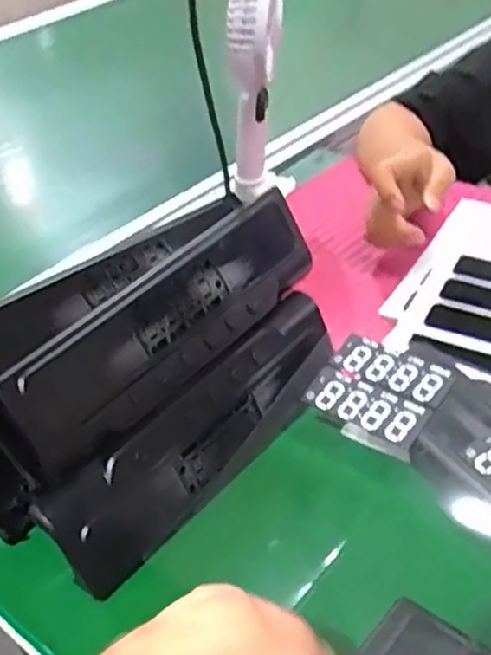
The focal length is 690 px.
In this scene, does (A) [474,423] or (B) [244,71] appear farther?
(B) [244,71]

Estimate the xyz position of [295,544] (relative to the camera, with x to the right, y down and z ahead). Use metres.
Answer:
(0.031, 0.132, 0.408)

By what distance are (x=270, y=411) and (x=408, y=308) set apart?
171 mm

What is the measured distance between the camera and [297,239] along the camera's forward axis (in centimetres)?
49.9

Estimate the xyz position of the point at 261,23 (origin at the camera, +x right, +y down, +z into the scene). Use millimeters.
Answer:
(10, -243, 619)

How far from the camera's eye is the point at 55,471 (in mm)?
367

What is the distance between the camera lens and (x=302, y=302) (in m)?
0.51

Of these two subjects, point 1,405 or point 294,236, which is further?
point 294,236

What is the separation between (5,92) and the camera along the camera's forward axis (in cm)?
117.8

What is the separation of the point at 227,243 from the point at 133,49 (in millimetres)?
979

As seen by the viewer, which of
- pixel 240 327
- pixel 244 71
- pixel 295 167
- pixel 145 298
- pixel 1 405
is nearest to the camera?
pixel 1 405

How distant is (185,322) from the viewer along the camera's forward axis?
430 millimetres

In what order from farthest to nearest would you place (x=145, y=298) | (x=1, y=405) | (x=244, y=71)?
(x=244, y=71)
(x=145, y=298)
(x=1, y=405)

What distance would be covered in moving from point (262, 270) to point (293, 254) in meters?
0.03

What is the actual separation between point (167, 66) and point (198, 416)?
109.9 centimetres

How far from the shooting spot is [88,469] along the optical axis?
0.38 metres

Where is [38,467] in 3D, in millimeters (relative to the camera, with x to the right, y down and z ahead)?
(-114, 76, 364)

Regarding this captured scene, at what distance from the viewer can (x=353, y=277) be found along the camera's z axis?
60.5 cm

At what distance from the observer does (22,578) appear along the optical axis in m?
0.39

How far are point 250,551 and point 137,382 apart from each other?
0.12 m

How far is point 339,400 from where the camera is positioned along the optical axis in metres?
0.45

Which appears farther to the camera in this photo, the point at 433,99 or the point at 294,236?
the point at 433,99

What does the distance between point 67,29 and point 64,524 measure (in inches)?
42.39
